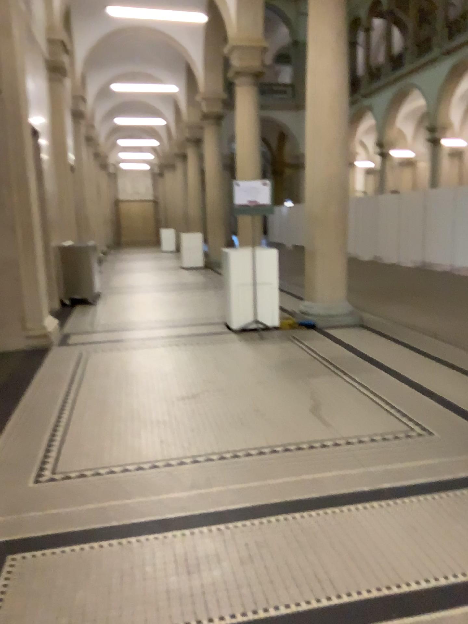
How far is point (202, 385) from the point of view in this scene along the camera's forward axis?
426cm

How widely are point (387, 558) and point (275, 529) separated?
493 mm

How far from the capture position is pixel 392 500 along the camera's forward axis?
251 cm

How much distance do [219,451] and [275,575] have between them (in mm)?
1118

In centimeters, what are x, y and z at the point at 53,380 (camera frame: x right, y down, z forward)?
(-160, 62, 450)

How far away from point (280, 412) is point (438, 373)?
1.60 metres

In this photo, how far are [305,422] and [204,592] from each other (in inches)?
65.8

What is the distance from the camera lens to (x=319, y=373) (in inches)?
177

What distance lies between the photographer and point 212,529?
91.6 inches

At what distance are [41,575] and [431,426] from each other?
2.44 m

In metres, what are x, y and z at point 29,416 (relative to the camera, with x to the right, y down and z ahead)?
(-1.50, 0.78, 3.72)

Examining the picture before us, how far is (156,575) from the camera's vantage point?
80.2 inches

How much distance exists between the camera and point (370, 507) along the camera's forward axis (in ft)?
8.05

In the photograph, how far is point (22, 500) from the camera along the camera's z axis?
2.62 m

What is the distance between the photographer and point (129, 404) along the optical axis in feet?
12.7

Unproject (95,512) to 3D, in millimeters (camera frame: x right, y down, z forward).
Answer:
(-680, 981, 2488)

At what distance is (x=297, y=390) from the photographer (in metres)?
4.08
